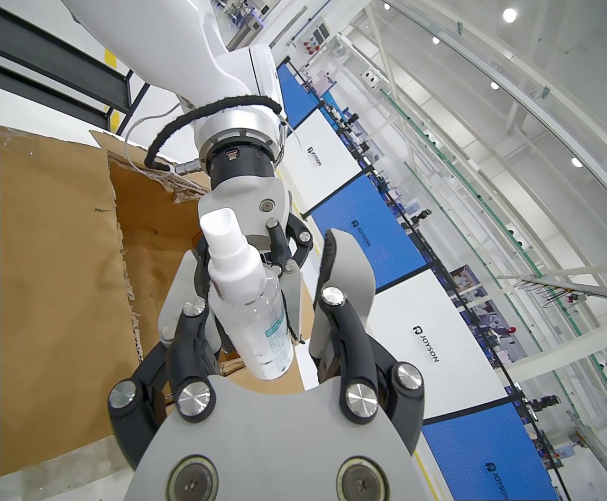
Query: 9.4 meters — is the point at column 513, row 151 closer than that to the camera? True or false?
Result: true
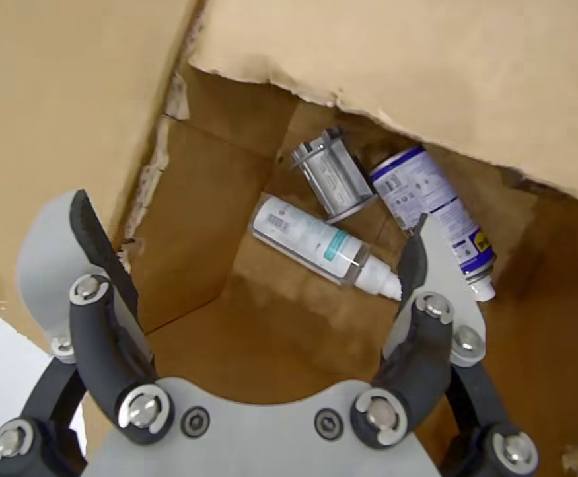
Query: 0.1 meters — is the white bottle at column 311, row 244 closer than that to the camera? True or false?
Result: false
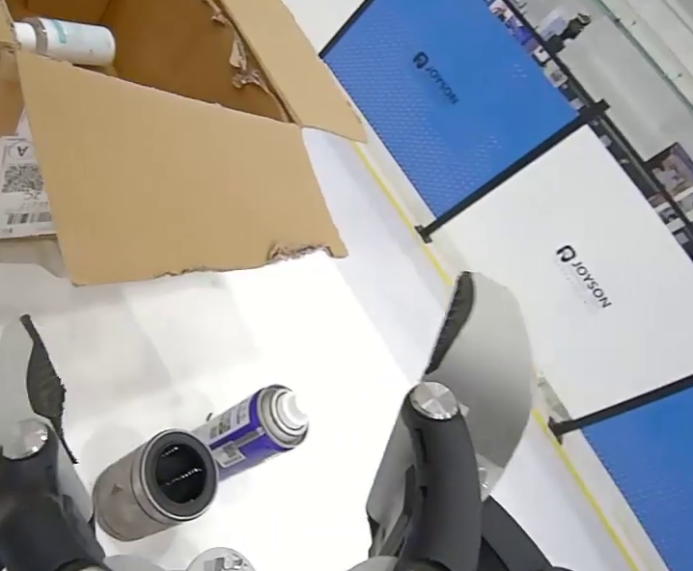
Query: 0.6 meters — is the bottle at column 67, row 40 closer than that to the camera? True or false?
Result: true
